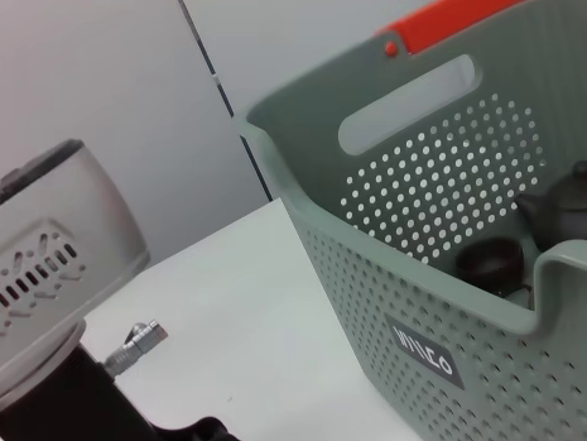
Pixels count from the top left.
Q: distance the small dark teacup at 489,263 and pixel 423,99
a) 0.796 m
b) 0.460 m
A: b) 0.460 m
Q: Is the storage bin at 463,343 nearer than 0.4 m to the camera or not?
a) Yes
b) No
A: a) Yes
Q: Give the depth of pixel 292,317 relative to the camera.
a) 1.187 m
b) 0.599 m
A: b) 0.599 m
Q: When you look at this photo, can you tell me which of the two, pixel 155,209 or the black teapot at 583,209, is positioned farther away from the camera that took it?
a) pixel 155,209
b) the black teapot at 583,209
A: a) pixel 155,209
